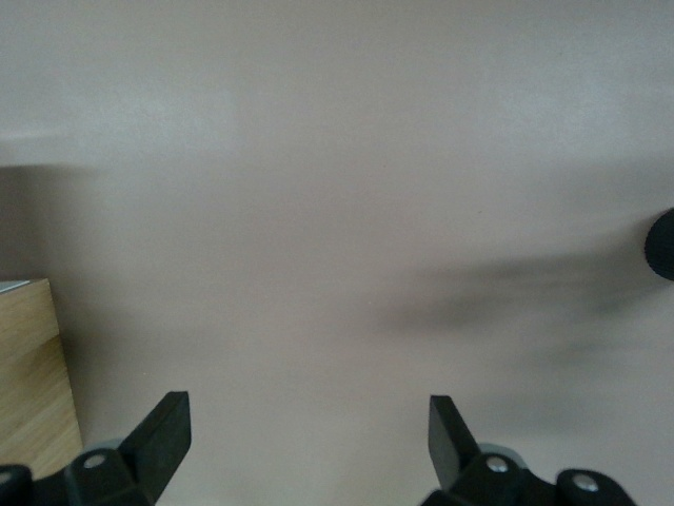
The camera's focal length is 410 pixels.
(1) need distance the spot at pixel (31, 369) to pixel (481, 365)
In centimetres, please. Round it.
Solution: roughly 56 cm
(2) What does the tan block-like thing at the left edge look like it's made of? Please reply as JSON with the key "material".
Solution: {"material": "wood or wood-look board"}
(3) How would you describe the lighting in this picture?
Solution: The lighting is dim and soft, with blurry shadows and a faint sheen on the pale surface.
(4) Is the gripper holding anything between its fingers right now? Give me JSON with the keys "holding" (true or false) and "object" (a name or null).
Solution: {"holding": false, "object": null}
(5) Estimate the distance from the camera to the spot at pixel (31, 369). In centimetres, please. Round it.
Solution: roughly 48 cm
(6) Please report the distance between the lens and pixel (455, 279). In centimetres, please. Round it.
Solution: roughly 51 cm
